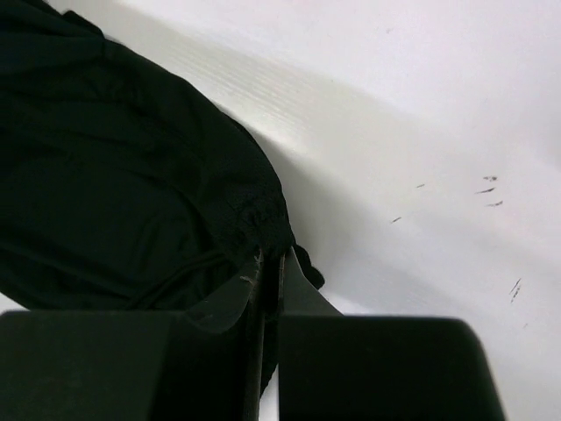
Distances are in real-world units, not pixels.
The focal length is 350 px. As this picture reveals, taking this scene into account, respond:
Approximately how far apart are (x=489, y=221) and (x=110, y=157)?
0.341m

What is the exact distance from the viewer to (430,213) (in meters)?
0.300

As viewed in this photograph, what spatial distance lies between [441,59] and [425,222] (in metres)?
0.142

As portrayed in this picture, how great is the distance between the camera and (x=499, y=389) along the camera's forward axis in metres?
0.298

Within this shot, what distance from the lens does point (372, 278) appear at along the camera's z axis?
306mm

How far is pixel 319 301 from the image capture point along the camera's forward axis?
0.284 feet

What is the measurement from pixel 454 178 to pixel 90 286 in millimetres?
350

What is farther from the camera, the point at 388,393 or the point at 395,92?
the point at 395,92

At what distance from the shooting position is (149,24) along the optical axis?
0.318 metres

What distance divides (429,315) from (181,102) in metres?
0.272

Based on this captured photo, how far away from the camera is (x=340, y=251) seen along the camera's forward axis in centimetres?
30.8

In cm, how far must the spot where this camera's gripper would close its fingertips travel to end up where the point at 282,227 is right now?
1.1

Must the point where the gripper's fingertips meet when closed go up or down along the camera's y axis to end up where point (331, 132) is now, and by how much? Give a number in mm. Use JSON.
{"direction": "up", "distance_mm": 86}

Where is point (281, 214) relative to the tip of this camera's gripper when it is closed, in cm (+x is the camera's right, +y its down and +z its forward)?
(0.3, -1.6, 0.7)

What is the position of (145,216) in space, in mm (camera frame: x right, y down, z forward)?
(-133, 8, 317)

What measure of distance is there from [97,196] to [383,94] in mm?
278

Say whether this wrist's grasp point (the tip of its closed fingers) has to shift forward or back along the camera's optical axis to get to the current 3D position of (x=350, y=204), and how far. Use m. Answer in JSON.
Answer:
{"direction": "forward", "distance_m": 0.157}

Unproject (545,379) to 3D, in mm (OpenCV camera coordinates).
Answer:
(223, 148, 295)

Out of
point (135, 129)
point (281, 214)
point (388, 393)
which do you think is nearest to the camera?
point (388, 393)

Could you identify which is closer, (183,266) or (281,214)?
(281,214)

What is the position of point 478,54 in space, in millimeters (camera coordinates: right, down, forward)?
(163, -131, 292)

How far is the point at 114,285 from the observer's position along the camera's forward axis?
12.59 inches

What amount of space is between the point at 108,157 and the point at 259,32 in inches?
6.99

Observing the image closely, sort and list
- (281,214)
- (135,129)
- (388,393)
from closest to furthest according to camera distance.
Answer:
(388,393), (281,214), (135,129)

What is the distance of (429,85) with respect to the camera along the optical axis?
29.7cm

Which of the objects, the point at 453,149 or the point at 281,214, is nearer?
the point at 281,214

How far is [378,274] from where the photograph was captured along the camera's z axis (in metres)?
0.306
